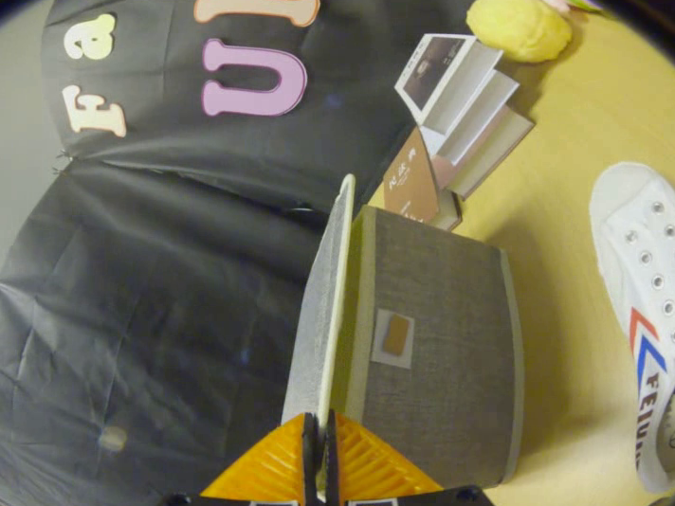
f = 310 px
The depth of the point at (535,420) is 194 millimeters.
A straight line from the point at (587,313) to the point at (281,242) would be 931 millimeters long.
The vector from the point at (277,78) to the point at (365,81) has a length of 232 millimeters.
The 3D distance between the point at (263,132) and the point at (535,420) comes to 989 millimeters.
The camera sees the point at (587,313) at a depth of 189 millimeters.
From the camera's viewpoint, the farther of the point at (263,132) and the point at (365,81) is the point at (263,132).
Depth comparison of the point at (277,78) and the point at (281,242): the farther is the point at (281,242).
Along the camera's viewing axis, the point at (244,433) is 707 millimeters out.
